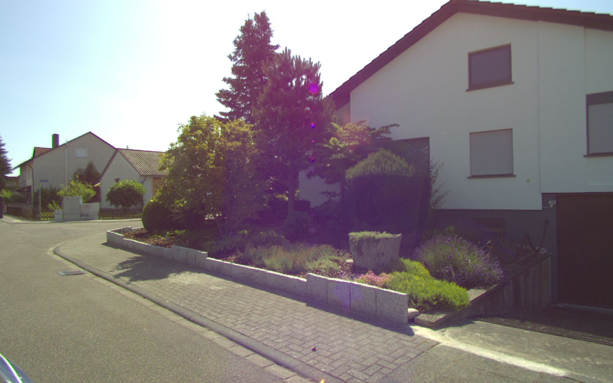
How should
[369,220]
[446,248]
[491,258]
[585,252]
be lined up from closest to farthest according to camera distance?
[491,258], [446,248], [369,220], [585,252]

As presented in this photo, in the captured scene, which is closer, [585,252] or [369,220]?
[369,220]

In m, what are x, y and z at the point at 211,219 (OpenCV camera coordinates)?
(-3.09, 0.89, 12.06)

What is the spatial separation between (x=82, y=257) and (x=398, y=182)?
27.8 ft

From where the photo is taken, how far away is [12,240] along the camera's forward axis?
46.3 ft

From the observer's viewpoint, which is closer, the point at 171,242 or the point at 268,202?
the point at 171,242

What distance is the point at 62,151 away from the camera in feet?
155

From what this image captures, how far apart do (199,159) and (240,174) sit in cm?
119

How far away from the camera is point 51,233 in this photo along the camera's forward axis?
652 inches

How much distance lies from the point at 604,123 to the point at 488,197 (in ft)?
11.3

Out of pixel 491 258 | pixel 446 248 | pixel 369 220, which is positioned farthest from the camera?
pixel 369 220

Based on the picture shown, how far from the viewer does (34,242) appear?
1348cm

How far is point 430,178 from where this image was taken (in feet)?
29.3

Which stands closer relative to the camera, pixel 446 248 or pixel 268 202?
pixel 446 248

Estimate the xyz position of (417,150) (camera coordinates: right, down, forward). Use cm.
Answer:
(389, -138, 1291)

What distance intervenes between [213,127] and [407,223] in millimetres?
5943

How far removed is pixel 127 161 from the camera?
33505mm

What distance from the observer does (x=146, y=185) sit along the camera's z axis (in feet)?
106

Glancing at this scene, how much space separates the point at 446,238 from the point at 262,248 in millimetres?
3962

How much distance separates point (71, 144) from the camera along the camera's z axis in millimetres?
48051

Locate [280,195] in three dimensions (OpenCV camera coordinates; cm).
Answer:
(-122, 17, 1719)

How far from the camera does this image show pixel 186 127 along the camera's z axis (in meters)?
9.85

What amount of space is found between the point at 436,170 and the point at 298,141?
4.76 m
